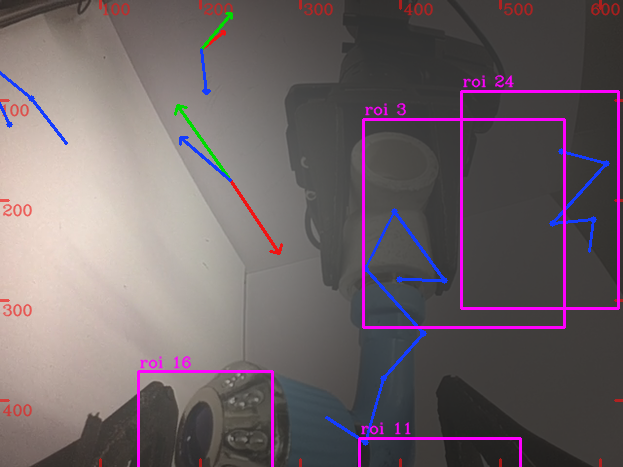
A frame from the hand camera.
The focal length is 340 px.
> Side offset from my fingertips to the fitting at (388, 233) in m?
0.027 right
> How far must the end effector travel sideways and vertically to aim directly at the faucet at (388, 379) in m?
0.023 right, 0.007 up
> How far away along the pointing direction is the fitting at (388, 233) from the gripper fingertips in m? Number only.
0.039
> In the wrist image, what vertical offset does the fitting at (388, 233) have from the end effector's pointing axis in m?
0.038 up
